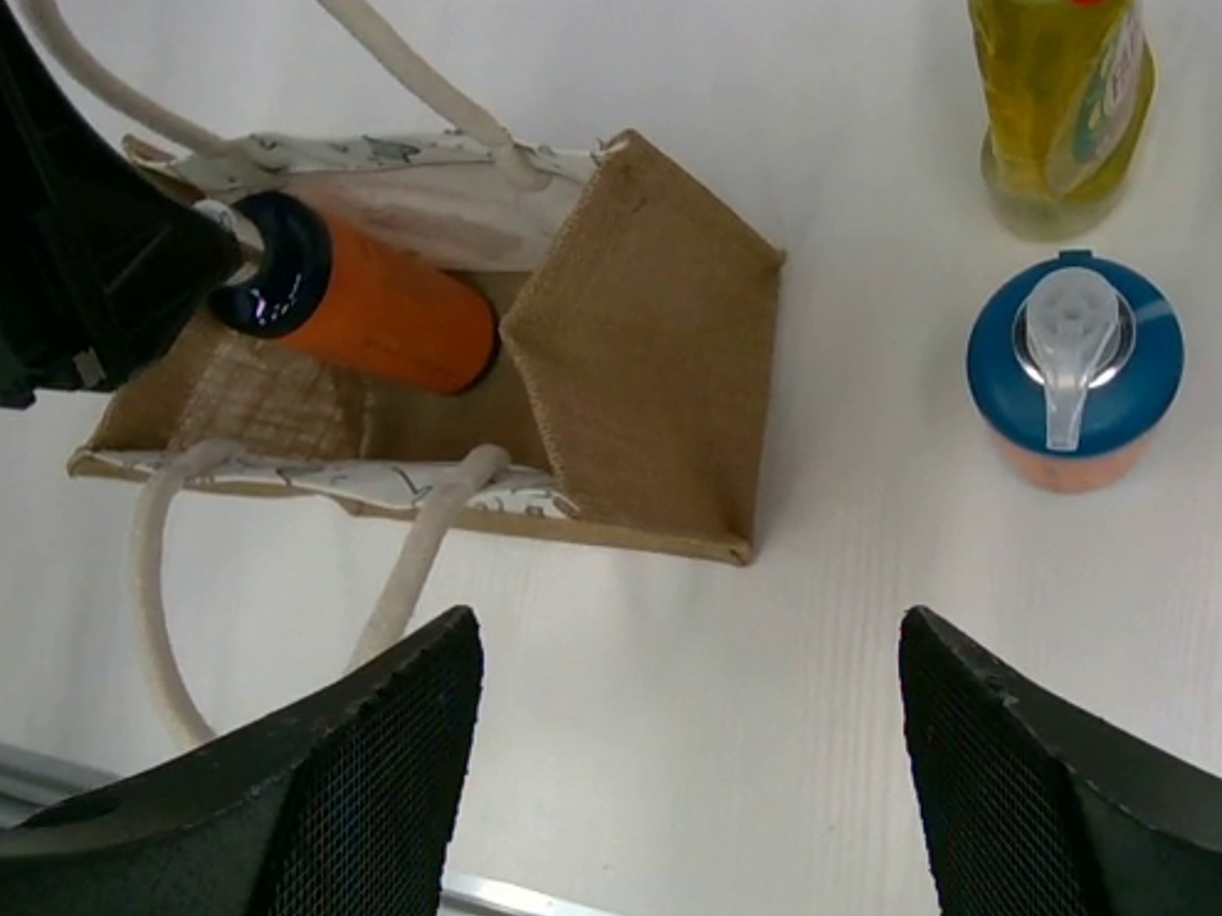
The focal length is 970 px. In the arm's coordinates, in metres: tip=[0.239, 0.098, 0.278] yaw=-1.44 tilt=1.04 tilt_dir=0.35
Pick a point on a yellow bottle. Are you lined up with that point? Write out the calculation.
Yellow bottle: at (1062, 35)
Spot straight below the gripper: (919, 617)
Gap right in the image ≈ 0.063 m
Gap up in the image ≈ 0.155 m
Image right, in the arm's axes = (cos(yaw), sin(yaw)) = (cos(-1.44), sin(-1.44)) = (0.130, -0.991)
Image up, in the arm's axes = (-sin(yaw), cos(yaw)) = (0.991, 0.130)
Move = gap right × image right + gap up × image up = 0.063 × (0.130, -0.991) + 0.155 × (0.991, 0.130) = (0.162, -0.042) m
Goal = tip + move = (0.239, 0.098) + (0.162, -0.042) = (0.401, 0.056) m
Length of the move = √(0.162² + (-0.042)²) = 0.167 m
Lined up (within 0.02 m)? 0.167 ≥ 0.02, so no
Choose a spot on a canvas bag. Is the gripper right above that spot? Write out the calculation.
Canvas bag: at (662, 356)
Spot straight below the gripper: (919, 617)
Gap right in the image ≈ -0.084 m
Gap up in the image ≈ 0.098 m
Image right, in the arm's axes = (cos(yaw), sin(yaw)) = (cos(-1.44), sin(-1.44)) = (0.130, -0.991)
Image up, in the arm's axes = (-sin(yaw), cos(yaw)) = (0.991, 0.130)
Move = gap right × image right + gap up × image up = -0.084 × (0.130, -0.991) + 0.098 × (0.991, 0.130) = (0.086, 0.096) m
Goal = tip + move = (0.239, 0.098) + (0.086, 0.096) = (0.325, 0.194) m
Length of the move = √(0.086² + 0.096²) = 0.129 m
Lined up (within 0.02 m)? 0.129 ≥ 0.02, so no
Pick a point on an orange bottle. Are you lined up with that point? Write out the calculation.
Orange bottle: at (378, 307)
Spot straight below the gripper: (919, 617)
Gap right in the image ≈ -0.202 m
Gap up in the image ≈ 0.124 m
Image right, in the arm's axes = (cos(yaw), sin(yaw)) = (cos(-1.44), sin(-1.44)) = (0.130, -0.991)
Image up, in the arm's axes = (-sin(yaw), cos(yaw)) = (0.991, 0.130)
Move = gap right × image right + gap up × image up = -0.202 × (0.130, -0.991) + 0.124 × (0.991, 0.130) = (0.097, 0.216) m
Goal = tip + move = (0.239, 0.098) + (0.097, 0.216) = (0.336, 0.314) m
Length of the move = √(0.097² + 0.216²) = 0.237 m
Lined up (within 0.02 m)? 0.237 ≥ 0.02, so no
